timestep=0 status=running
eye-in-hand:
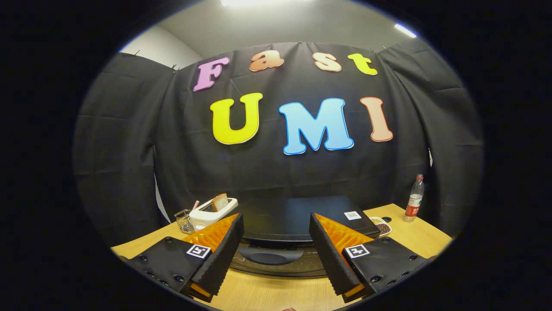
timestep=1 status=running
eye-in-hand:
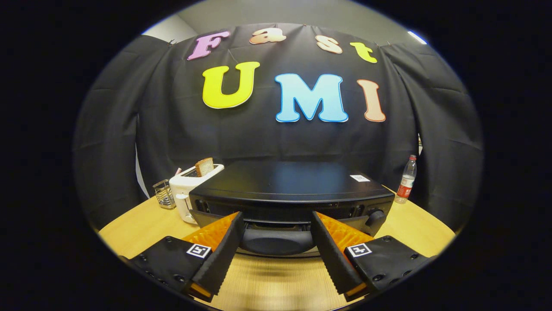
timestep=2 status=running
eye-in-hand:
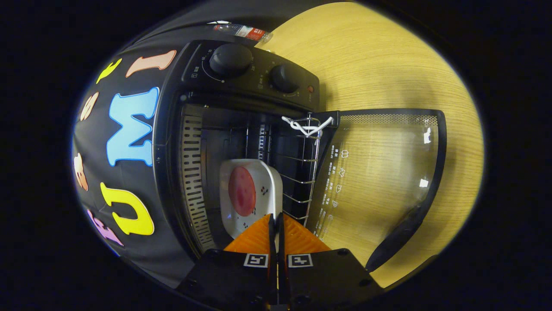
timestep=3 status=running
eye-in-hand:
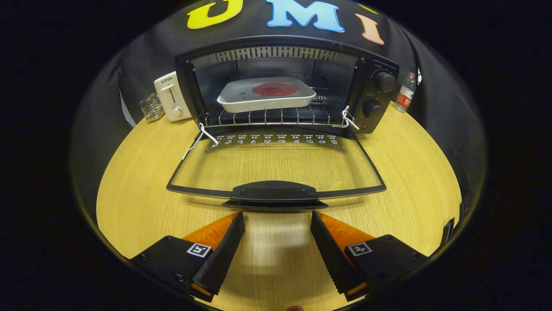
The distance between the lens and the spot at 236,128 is 22.2 cm.
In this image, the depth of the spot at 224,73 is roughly 23.9 cm.
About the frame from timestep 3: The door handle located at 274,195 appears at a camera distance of 12.9 cm.
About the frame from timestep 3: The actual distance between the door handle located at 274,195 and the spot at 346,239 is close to 7.8 cm.
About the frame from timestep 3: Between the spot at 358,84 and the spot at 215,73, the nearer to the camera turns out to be the spot at 358,84.
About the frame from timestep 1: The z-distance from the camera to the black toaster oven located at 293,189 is 20.4 cm.
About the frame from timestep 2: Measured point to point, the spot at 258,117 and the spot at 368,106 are 12.6 cm apart.
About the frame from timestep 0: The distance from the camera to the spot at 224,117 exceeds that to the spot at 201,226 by 37.2 cm.
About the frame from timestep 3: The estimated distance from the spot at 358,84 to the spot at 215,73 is 24.9 cm.
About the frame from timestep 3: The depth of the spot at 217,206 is 15.9 cm.
